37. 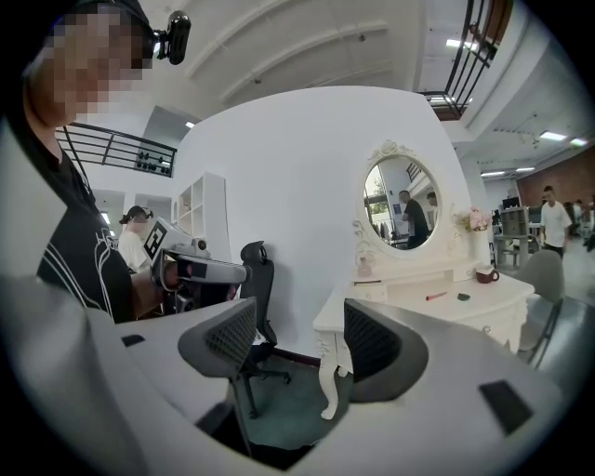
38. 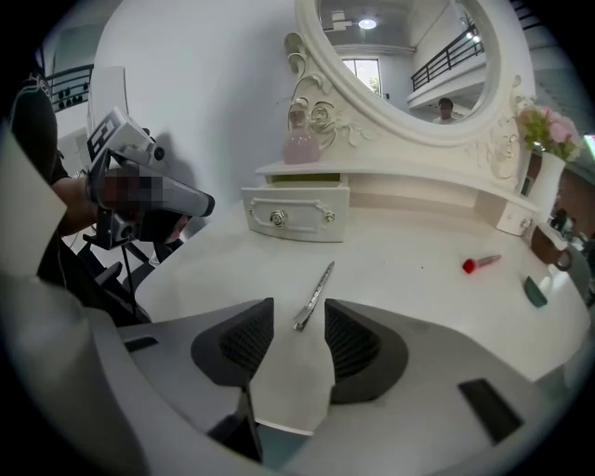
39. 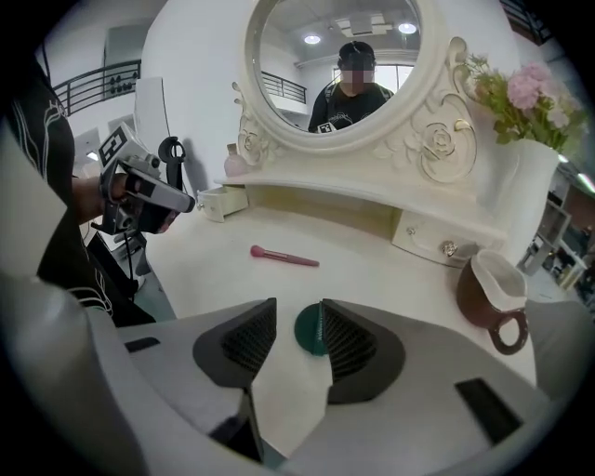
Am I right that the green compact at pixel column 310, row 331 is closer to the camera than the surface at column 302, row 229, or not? Yes.
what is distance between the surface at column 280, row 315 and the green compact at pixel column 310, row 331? About 4.2 cm.
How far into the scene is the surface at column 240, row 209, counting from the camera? About 40.1 cm.
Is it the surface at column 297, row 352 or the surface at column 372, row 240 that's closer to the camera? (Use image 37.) The surface at column 372, row 240.
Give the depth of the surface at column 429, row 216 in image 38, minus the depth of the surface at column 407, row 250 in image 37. -45.2 cm.
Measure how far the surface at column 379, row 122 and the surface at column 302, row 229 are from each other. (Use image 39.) About 27.3 cm.
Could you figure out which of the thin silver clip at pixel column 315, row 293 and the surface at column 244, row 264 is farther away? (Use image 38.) The surface at column 244, row 264.
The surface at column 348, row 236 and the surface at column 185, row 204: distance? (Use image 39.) About 27.6 cm.
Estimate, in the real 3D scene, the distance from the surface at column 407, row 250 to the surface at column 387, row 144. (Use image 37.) About 65.2 cm.
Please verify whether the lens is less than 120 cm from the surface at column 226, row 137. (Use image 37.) No.
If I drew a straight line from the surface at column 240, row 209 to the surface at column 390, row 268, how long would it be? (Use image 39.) About 40.2 cm.
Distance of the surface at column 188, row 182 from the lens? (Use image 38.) About 57.8 cm.
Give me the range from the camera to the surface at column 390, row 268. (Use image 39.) About 19.1 cm.
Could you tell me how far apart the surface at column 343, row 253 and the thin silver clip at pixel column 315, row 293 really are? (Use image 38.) About 7.0 cm.
